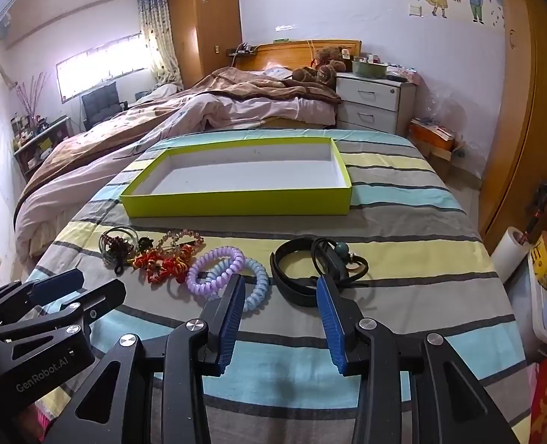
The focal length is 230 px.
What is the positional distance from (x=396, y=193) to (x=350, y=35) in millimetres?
1790

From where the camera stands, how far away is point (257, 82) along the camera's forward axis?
1247 millimetres

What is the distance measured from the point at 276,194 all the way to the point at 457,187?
151.5cm

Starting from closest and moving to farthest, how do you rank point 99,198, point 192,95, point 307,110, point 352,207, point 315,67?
point 352,207 → point 99,198 → point 307,110 → point 315,67 → point 192,95

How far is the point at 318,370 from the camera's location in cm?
12.4

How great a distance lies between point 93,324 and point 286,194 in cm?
22.9

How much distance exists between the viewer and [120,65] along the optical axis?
187.6 centimetres

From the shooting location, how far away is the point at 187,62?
207.2 centimetres

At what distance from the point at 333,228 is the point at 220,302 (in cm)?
16.0

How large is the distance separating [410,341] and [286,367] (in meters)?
0.089

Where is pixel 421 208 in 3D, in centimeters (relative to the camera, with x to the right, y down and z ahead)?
(17.6, -1.7, 23.5)

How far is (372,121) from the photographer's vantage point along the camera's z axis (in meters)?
1.140

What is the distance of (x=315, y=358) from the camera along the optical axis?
131mm

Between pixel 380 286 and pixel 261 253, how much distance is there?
0.357 ft

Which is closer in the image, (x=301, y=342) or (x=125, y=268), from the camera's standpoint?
(x=301, y=342)

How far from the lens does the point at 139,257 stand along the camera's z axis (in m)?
0.203

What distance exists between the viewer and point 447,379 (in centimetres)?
4.5

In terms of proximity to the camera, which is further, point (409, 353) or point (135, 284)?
point (135, 284)

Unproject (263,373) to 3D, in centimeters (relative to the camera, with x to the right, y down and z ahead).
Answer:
(-0.7, 9.7, 12.5)

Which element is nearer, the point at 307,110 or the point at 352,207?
the point at 352,207

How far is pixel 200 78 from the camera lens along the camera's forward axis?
206.2 cm

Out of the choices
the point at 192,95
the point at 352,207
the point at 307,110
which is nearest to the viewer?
the point at 352,207

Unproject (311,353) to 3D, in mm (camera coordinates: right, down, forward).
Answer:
(25, 87, 133)
